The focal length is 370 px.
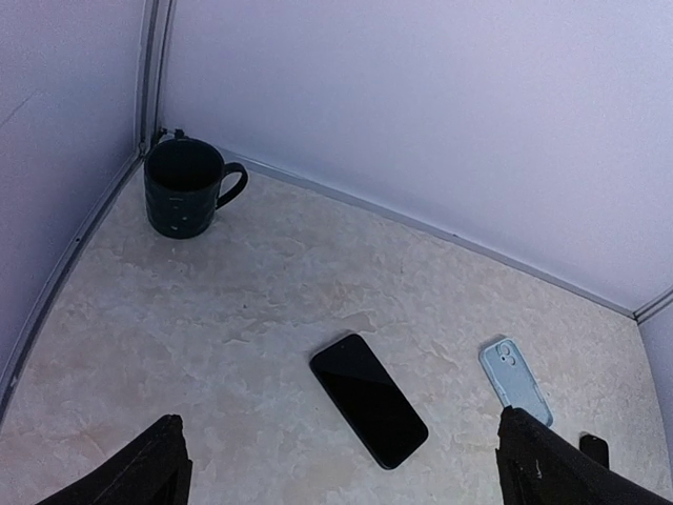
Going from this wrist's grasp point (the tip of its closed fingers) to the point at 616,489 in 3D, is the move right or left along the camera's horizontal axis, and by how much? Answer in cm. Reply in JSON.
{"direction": "right", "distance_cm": 5.3}

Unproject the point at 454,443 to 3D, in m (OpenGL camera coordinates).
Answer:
(0.136, -0.221, -0.379)

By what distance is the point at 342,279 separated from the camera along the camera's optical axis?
18.24 inches

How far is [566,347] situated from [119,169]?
0.774 metres

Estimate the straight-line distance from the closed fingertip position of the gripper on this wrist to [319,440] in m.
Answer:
0.273

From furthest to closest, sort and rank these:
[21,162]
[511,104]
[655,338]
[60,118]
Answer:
[655,338] → [511,104] → [60,118] → [21,162]

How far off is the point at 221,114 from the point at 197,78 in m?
0.064

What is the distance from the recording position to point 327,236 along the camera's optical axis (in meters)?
0.497

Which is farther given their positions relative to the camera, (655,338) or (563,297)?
(655,338)

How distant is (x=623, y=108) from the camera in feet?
1.280

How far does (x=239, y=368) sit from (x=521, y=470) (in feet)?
1.023

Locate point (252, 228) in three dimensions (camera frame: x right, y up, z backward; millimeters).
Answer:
(-106, 30, -458)

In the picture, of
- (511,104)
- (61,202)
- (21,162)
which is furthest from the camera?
(511,104)

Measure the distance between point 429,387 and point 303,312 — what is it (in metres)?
0.175

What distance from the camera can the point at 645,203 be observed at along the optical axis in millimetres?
505

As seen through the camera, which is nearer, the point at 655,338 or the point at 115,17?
the point at 115,17

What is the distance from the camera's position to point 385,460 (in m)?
0.335

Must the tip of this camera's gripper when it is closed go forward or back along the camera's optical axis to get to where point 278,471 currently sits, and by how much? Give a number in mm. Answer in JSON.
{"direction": "forward", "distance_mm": 205}

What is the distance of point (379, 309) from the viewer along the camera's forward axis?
1.495ft

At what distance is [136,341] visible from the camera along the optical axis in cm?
32.1

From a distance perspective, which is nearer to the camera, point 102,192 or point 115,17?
point 115,17

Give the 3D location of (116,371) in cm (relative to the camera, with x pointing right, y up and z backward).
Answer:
(-20.9, -11.2, -29.6)

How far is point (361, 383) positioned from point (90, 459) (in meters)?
0.281

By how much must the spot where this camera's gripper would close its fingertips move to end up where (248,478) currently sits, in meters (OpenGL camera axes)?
(-0.081, -0.152, -0.192)

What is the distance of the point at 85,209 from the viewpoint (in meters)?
0.401

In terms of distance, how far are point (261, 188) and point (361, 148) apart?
0.151 m

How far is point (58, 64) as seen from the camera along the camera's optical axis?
0.771ft
